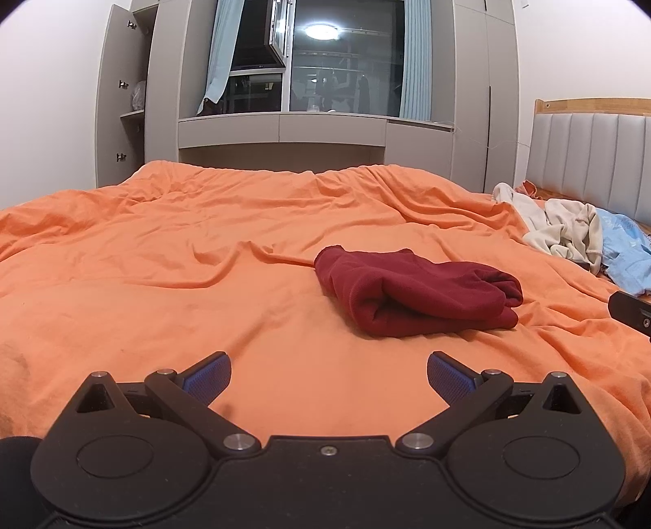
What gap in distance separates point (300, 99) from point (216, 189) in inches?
71.54

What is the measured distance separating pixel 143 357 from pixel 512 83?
8.357 feet

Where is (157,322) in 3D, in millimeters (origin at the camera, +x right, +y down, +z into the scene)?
(-147, 35, 226)

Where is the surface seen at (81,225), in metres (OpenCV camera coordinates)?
(-0.737, -0.165, 0.661)

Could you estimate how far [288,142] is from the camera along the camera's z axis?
177.4cm

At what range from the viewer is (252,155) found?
6.297 ft

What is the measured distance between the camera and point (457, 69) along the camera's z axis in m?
1.588

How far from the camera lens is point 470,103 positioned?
1.681m

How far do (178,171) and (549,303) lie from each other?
1.442m

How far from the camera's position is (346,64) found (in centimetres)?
231.9

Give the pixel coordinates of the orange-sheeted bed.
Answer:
(163,277)

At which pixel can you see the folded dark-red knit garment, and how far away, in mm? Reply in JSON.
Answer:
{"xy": [416, 291], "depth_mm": 272}

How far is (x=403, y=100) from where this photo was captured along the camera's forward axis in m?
2.069

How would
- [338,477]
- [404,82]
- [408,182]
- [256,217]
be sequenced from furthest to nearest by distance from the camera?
[404,82] → [408,182] → [256,217] → [338,477]

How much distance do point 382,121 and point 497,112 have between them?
2.909 feet

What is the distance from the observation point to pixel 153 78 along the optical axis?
149.1cm

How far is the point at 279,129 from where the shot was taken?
1736mm

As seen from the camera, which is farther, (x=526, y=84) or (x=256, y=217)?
(x=526, y=84)

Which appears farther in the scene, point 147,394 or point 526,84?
point 526,84
